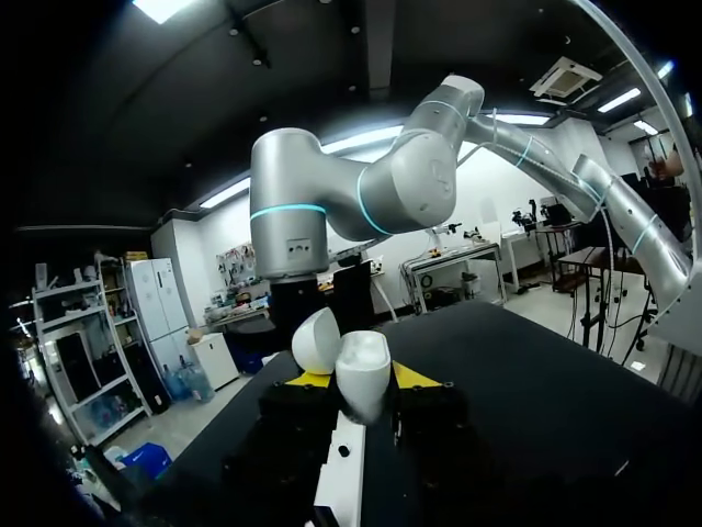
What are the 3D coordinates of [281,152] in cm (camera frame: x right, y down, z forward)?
(-10.0, -14.5, 22.9)

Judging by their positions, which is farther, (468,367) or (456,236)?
(456,236)

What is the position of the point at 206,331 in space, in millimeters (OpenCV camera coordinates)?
(-2409, 817, 2804)

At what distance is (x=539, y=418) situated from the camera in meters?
0.170

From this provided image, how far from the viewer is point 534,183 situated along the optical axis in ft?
9.138

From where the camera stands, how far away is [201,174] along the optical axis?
2.786 m

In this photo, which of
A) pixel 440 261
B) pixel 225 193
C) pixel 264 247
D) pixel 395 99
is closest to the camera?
pixel 264 247

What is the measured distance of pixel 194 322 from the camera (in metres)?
2.739

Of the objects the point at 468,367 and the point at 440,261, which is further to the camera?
the point at 440,261

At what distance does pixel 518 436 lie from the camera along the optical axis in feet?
0.539

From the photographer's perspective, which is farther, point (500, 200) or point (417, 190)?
point (500, 200)

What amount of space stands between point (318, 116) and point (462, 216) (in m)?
2.472

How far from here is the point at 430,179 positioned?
0.693 feet

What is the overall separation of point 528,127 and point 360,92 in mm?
2960

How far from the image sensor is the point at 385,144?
2.992 meters

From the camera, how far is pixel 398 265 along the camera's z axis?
303.8 centimetres

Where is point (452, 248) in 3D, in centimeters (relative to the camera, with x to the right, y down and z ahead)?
(100.9, -33.0, 260.4)

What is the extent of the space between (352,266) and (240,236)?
2.239 m

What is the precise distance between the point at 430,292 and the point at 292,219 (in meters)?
2.592

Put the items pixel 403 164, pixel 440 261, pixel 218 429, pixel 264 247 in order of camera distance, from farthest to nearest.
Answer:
1. pixel 440 261
2. pixel 218 429
3. pixel 264 247
4. pixel 403 164

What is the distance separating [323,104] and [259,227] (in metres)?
3.312

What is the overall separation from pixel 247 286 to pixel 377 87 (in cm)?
335.3

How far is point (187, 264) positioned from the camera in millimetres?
2852
